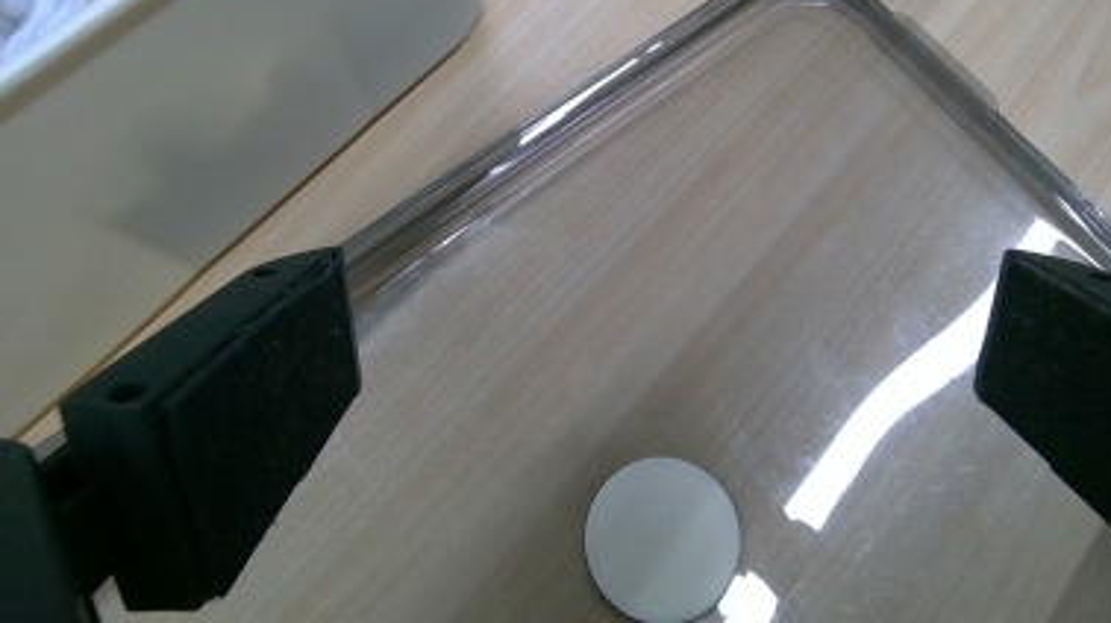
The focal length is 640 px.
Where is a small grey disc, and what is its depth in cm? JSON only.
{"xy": [662, 524], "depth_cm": 14.1}
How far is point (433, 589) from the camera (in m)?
0.139
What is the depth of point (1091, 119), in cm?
19.0
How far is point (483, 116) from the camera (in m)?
0.177
